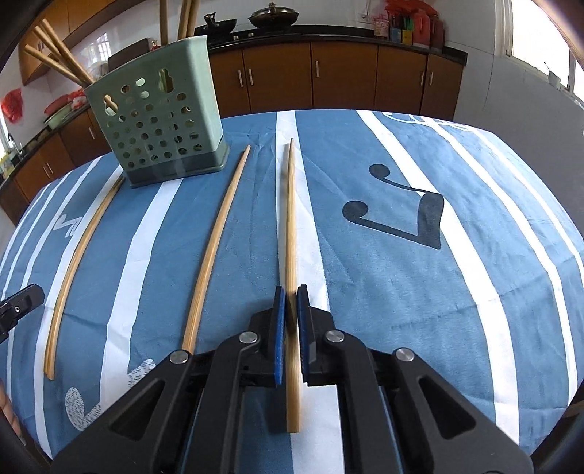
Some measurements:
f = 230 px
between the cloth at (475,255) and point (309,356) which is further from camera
The cloth at (475,255).
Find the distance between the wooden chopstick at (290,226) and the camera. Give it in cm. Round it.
16 cm.
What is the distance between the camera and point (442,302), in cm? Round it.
12 cm.
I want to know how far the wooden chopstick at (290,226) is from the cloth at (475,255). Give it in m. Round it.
0.15 m.
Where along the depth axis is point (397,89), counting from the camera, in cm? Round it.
114 cm.
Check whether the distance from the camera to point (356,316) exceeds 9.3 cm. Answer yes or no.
Yes.
